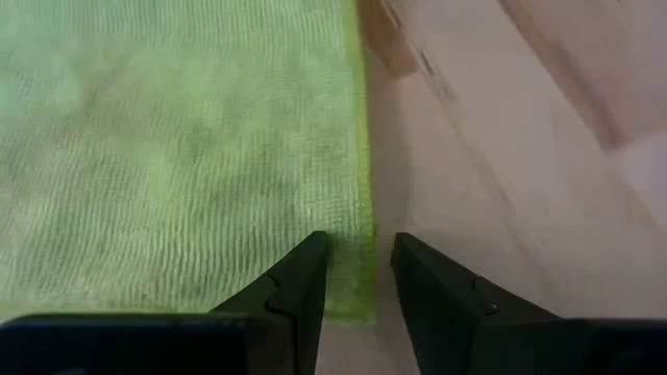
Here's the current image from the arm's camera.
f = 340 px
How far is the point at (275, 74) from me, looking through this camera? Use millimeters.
It's 129 millimeters away.
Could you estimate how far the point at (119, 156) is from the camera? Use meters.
The depth is 0.123 meters.
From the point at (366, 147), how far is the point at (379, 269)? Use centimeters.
Approximately 4.2 centimeters.
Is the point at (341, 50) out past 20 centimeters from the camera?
no
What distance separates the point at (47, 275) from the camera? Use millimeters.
Approximately 112 millimeters.
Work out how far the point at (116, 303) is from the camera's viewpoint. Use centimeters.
Somewhere near 10.9 centimeters.
